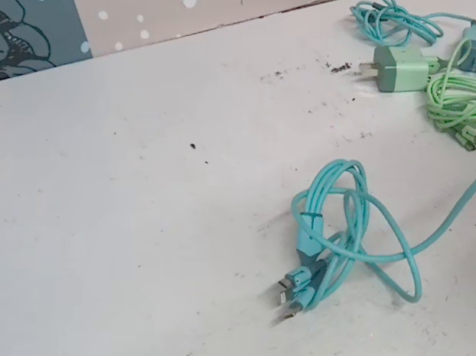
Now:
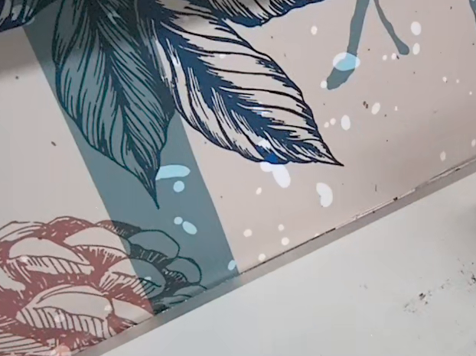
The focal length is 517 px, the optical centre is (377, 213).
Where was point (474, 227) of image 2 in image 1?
[333, 34]
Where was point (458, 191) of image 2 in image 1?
[321, 10]
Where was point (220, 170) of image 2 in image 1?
out of view
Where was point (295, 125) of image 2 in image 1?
out of view
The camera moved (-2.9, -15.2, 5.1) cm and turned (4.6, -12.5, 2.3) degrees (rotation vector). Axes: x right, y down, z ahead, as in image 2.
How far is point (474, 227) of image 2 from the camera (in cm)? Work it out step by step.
In image 1: (333, 34)
Lens distortion: small, but non-square pixels can throw off triangulation
Depth by eye ≈ 53.2 cm
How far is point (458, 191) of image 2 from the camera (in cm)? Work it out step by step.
In image 1: (321, 10)
Lens distortion: small, but non-square pixels can throw off triangulation
Depth by eye ≈ 58.3 cm
